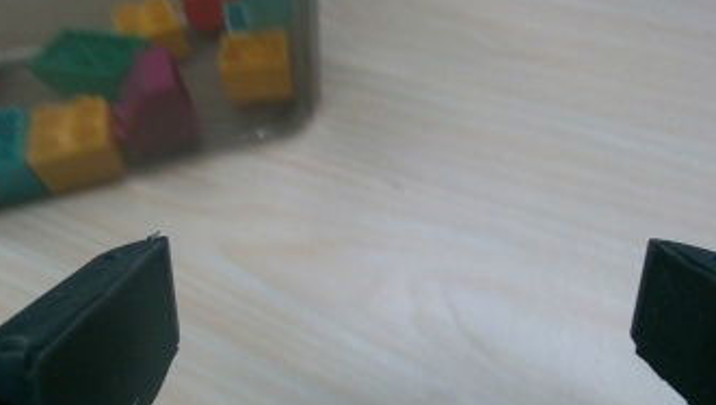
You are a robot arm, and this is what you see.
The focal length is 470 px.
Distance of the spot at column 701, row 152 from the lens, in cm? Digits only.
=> 21.3
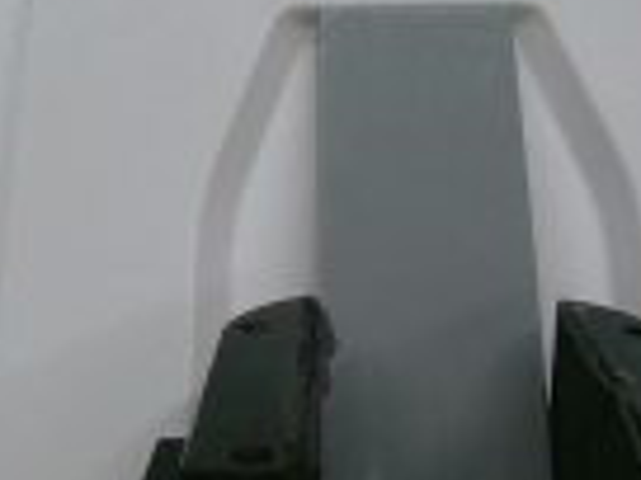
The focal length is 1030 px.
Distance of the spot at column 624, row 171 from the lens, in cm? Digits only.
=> 13.0
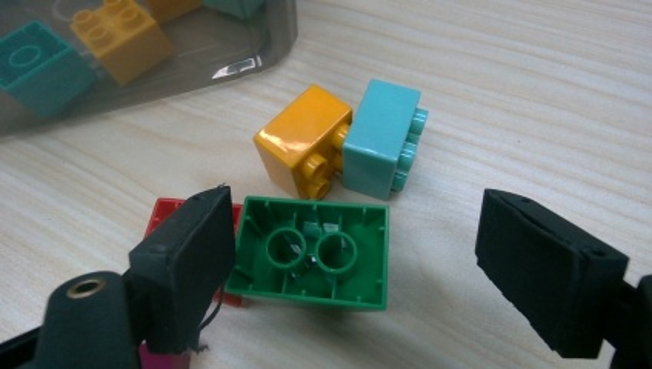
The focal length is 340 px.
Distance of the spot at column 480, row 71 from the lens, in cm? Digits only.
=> 16.3
